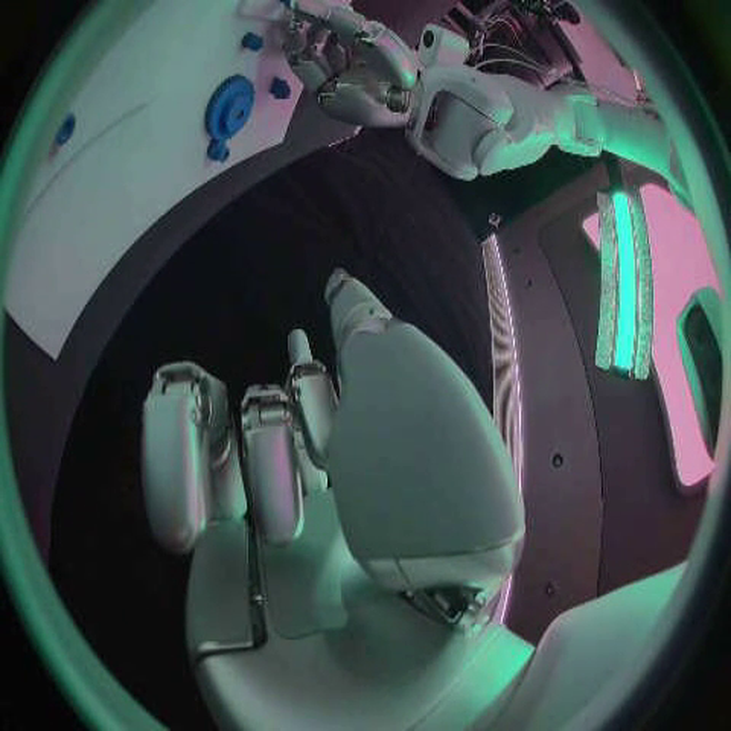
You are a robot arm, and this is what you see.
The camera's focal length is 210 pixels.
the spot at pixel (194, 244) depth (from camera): 22.9 centimetres.
